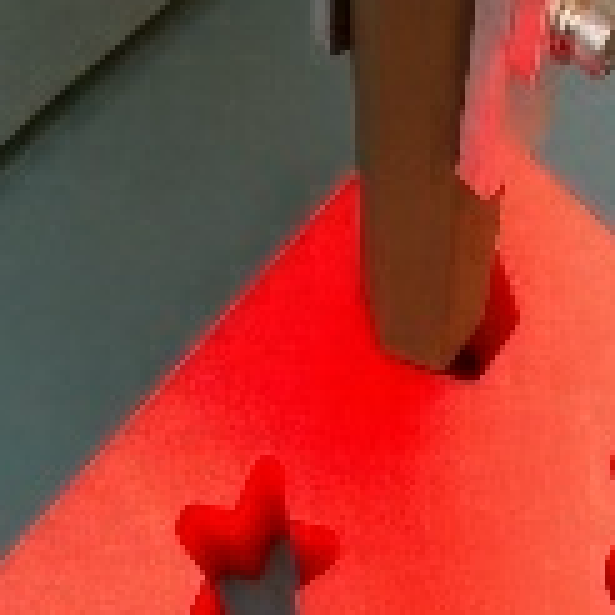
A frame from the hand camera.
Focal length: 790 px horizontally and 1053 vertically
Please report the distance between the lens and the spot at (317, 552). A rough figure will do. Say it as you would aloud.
nineteen centimetres
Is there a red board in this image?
yes
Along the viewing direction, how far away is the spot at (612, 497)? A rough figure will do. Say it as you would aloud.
nineteen centimetres
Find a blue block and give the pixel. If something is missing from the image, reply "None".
None
